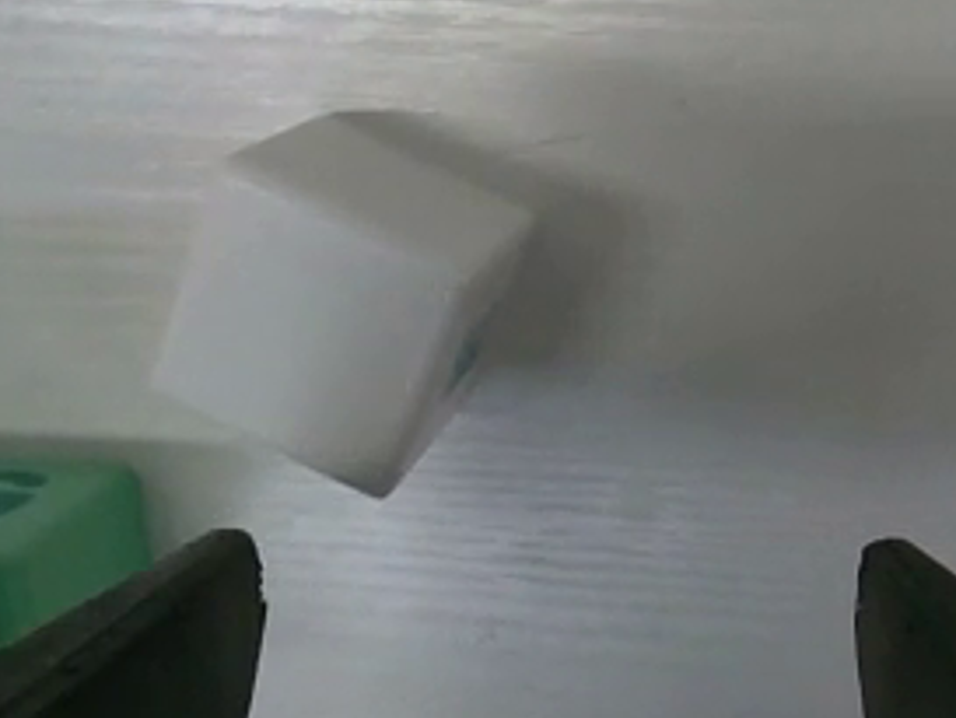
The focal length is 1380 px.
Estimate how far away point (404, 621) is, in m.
0.19
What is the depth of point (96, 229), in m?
0.18
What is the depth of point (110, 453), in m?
0.19
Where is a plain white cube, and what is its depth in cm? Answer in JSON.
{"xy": [351, 264], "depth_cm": 14.3}
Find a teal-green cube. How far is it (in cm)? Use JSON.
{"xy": [50, 527], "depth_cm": 17.2}
